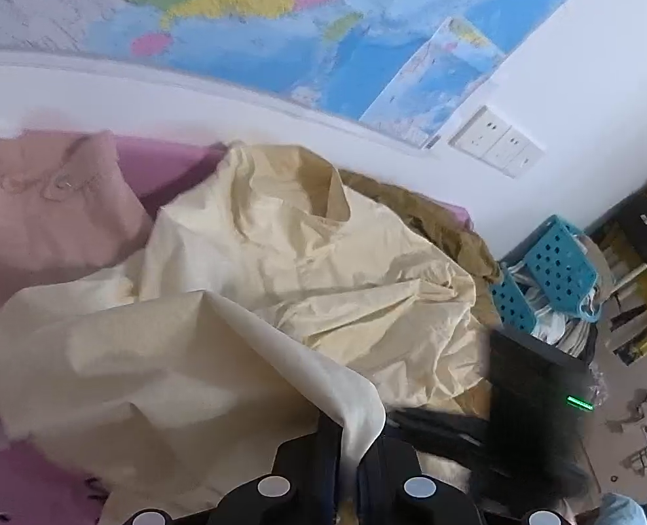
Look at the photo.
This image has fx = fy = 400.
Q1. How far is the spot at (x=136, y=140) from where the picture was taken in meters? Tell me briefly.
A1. Its depth is about 0.409 metres.

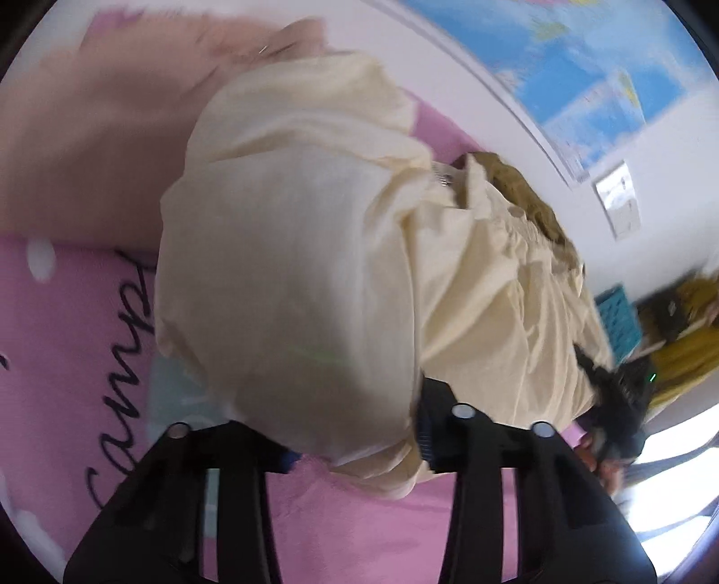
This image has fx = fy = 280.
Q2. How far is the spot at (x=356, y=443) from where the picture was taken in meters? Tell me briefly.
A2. Its depth is about 0.079 metres.

